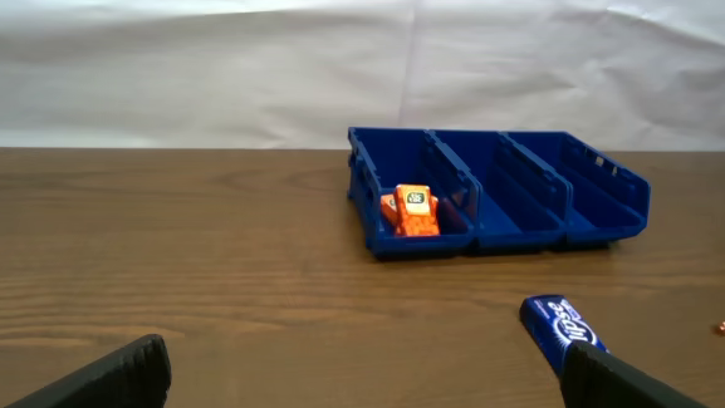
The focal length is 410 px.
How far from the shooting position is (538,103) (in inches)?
26.03

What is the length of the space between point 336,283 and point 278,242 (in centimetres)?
8.2

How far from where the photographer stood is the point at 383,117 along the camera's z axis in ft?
2.03

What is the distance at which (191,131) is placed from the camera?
57.5 centimetres

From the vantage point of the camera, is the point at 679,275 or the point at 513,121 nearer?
the point at 679,275

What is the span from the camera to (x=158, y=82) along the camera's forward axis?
0.54 m

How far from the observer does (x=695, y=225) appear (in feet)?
1.74

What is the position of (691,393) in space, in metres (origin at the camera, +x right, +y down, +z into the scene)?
(0.246, 0.142, 0.301)

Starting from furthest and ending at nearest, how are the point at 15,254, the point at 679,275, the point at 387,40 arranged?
the point at 387,40 > the point at 679,275 > the point at 15,254

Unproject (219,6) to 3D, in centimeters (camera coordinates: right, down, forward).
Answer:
(-17.7, -24.4, 50.4)

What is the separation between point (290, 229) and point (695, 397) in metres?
0.37

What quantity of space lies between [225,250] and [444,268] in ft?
0.70

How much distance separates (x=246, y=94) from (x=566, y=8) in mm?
470

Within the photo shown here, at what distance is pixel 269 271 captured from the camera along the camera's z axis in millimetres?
374

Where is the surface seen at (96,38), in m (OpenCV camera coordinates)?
(-0.328, -0.204, 0.498)

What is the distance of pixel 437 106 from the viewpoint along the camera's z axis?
627 mm

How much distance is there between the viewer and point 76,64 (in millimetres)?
509

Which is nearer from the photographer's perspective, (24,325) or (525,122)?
(24,325)

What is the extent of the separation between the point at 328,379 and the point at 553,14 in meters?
0.58

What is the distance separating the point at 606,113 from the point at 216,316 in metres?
0.69

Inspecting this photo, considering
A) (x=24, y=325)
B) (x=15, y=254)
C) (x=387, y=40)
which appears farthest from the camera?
(x=387, y=40)

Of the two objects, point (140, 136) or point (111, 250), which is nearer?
point (111, 250)

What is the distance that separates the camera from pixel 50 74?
510 millimetres
